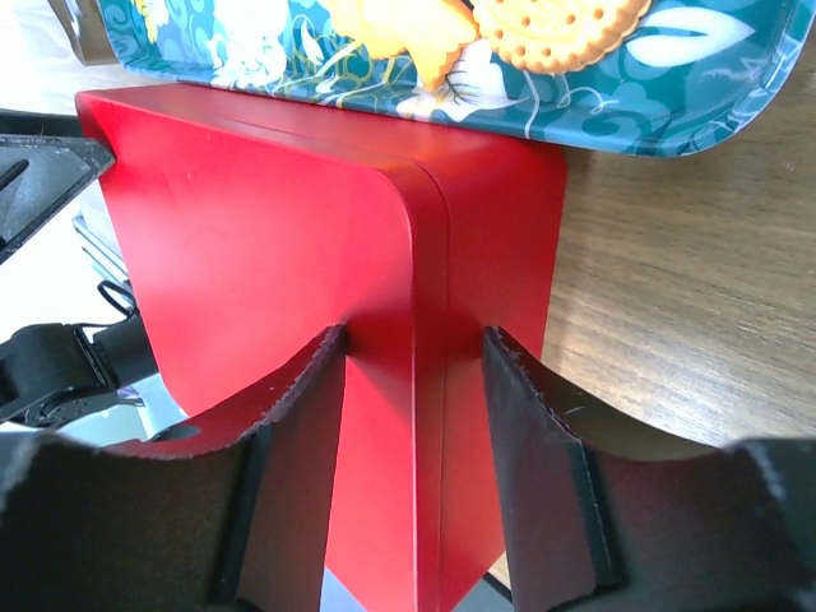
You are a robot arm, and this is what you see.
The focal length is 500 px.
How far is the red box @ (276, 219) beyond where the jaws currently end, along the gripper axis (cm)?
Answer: 4.2 cm
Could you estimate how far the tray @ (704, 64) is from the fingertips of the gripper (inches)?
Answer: 4.2 in
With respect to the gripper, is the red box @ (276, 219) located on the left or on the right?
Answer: Left
